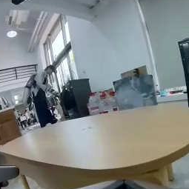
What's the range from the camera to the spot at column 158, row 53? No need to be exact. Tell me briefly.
195 centimeters, roughly.
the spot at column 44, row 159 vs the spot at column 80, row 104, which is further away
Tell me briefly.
The spot at column 80, row 104 sits farther back.
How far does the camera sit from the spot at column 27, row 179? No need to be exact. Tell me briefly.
95 centimeters.
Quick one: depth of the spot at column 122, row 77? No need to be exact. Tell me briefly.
It's roughly 242 centimeters from the lens.
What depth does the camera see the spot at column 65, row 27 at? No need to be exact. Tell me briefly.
Somewhere near 495 centimeters.
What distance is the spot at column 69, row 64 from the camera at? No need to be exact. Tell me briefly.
The depth is 488 centimeters.
